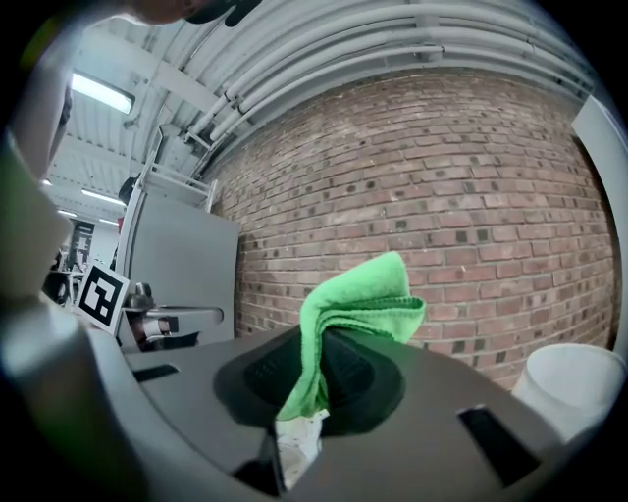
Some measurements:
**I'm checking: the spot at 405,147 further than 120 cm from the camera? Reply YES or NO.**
NO

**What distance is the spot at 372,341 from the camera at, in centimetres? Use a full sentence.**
The spot at 372,341 lies at roughly 7 cm from the camera.

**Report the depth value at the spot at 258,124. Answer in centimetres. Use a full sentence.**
In camera coordinates, the spot at 258,124 has a depth of 115 cm.

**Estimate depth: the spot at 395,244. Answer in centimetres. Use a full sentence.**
The distance between the lens and the spot at 395,244 is 47 cm.

